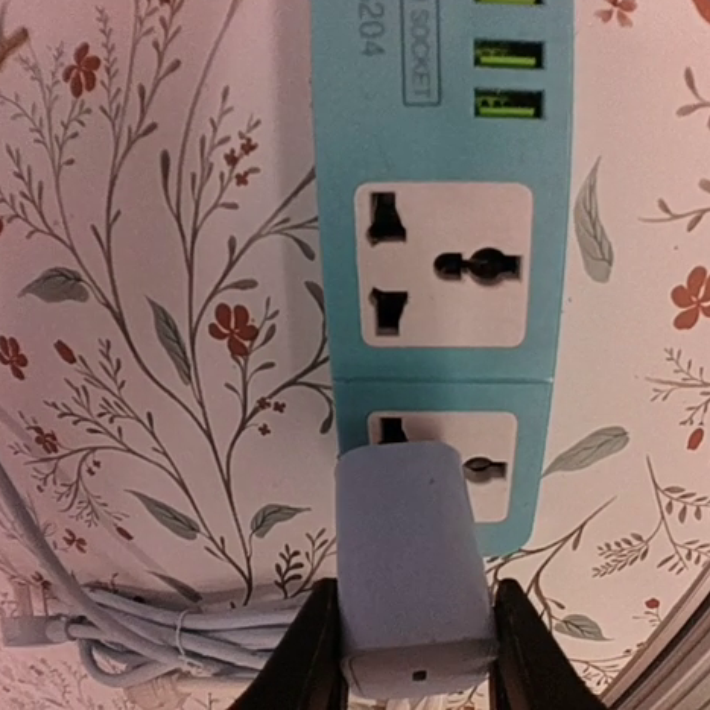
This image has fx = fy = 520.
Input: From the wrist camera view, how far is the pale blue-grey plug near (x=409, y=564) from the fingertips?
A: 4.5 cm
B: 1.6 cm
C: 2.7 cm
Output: B
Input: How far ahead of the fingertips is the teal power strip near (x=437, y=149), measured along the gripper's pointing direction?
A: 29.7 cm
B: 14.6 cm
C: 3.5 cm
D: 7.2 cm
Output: C
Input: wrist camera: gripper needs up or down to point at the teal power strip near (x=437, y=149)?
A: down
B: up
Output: B
